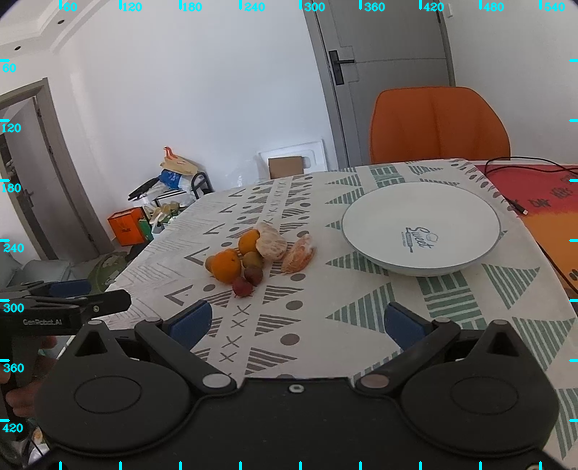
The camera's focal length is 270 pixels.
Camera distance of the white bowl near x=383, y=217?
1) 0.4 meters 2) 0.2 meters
1) 0.4 meters
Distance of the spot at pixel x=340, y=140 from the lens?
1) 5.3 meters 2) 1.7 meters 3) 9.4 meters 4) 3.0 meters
2) 1.7 meters
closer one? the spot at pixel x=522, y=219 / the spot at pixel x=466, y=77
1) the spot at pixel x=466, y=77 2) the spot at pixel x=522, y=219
2) the spot at pixel x=522, y=219
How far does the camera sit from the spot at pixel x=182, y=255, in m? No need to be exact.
0.4 meters
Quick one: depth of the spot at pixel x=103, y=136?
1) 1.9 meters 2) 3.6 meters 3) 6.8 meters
1) 1.9 meters
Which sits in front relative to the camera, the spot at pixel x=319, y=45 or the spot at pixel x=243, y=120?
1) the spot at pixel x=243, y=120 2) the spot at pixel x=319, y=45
2) the spot at pixel x=319, y=45
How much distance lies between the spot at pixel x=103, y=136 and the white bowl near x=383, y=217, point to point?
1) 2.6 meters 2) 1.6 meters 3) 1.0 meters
1) 2.6 meters
